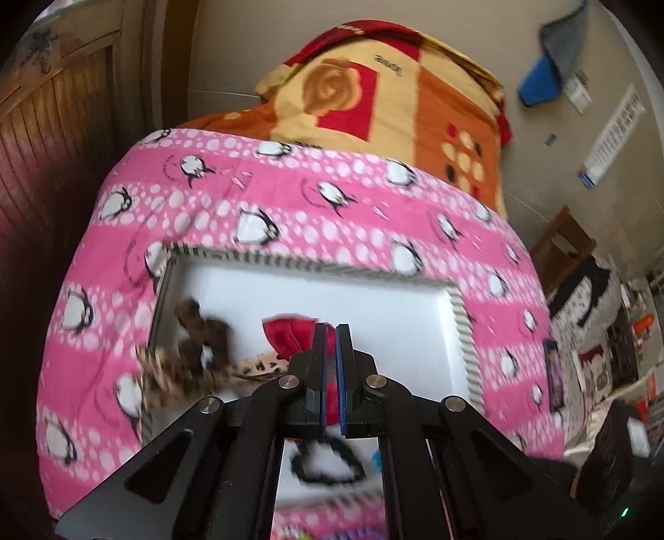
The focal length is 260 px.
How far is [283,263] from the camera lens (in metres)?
0.25

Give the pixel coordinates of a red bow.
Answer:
[291, 335]

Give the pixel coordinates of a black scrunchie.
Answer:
[328,461]

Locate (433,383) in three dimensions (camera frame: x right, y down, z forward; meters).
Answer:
(0.122, 0.129, 0.260)

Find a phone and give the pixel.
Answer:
(554, 374)

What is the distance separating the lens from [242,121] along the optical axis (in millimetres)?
392

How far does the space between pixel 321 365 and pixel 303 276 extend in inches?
6.97

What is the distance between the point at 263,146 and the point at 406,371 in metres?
0.35

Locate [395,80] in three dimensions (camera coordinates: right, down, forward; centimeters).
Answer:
(12.2, -34.6, 35.8)

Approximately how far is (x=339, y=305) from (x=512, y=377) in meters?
0.31

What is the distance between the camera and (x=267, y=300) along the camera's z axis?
0.811 ft

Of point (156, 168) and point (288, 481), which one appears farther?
point (156, 168)

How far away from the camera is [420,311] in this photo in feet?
0.99

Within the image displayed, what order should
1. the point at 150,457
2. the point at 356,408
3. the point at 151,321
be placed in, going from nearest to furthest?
the point at 150,457
the point at 356,408
the point at 151,321

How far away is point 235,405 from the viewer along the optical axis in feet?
0.23

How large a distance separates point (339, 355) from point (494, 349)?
1.121 ft

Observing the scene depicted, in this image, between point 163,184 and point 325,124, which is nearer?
point 163,184

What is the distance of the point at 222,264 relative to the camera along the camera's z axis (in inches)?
9.39

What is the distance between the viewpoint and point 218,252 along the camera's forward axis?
22.5cm

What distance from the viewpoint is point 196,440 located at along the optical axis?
1.99 inches
